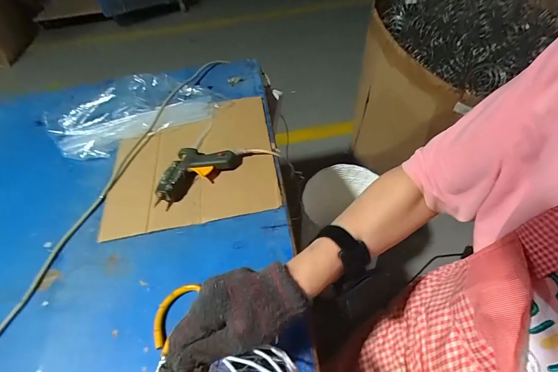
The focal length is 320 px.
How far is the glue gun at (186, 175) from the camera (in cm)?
57.7
